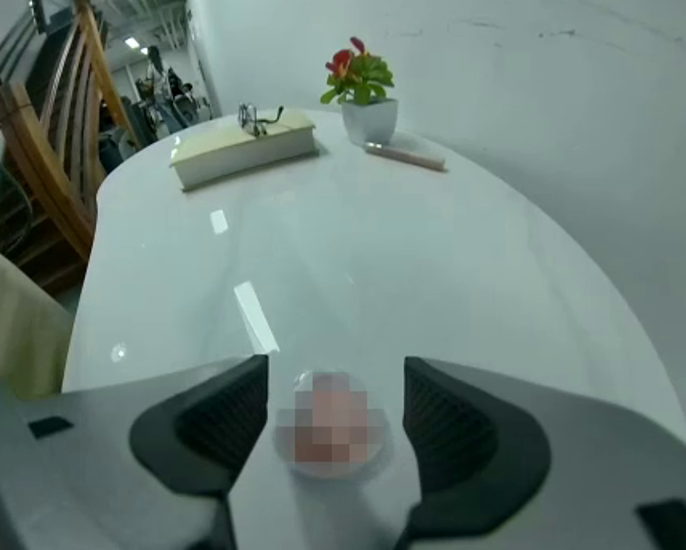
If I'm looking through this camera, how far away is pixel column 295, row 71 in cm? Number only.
58.4

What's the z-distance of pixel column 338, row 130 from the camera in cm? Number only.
41.6

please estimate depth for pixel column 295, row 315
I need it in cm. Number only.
17.0

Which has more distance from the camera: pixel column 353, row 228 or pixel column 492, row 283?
pixel column 353, row 228

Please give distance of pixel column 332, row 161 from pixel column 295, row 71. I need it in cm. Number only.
54.9

